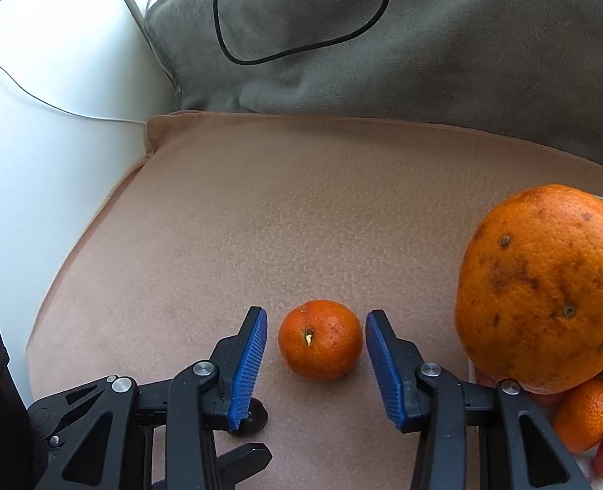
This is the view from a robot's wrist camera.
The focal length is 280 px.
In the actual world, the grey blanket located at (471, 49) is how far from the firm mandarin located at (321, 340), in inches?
A string stretched from the grey blanket located at (471, 49) to the firm mandarin located at (321, 340) would measure 7.4 inches.
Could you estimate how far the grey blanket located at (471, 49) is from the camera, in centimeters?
In camera coordinates, the grey blanket located at (471, 49) has a depth of 11.6 centimeters.
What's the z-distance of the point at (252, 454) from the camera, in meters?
Along the camera's viewing axis, the point at (252, 454) is 0.088 meters out.
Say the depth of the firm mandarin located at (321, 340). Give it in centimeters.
The estimated depth of the firm mandarin located at (321, 340) from the camera is 11.7 centimeters.
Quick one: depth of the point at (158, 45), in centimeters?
The depth of the point at (158, 45) is 27.0 centimeters.
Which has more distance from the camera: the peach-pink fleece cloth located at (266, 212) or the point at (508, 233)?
Out of the point at (508, 233) and the peach-pink fleece cloth located at (266, 212), the one further from the camera is the peach-pink fleece cloth located at (266, 212).
